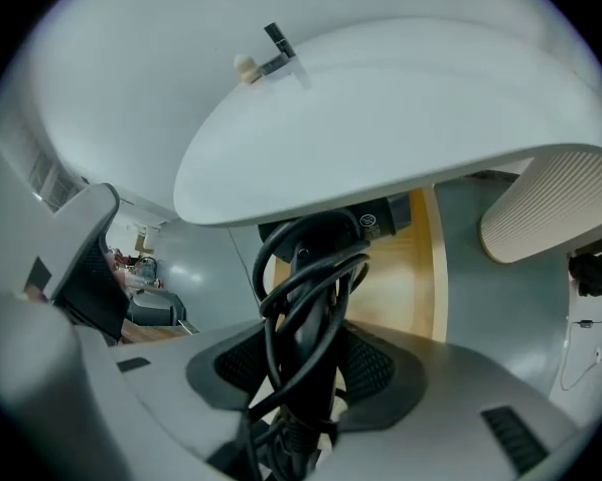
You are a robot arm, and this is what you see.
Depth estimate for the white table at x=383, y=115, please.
5.2 cm.
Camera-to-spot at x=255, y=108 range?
12.9 cm.
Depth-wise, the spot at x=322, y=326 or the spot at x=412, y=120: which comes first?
The spot at x=412, y=120.
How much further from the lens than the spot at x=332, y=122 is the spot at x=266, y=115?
4.2 cm.
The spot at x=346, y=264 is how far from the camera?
9.8 cm.
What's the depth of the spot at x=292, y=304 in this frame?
9.6 cm.
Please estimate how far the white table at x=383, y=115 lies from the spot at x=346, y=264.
8.6 cm.
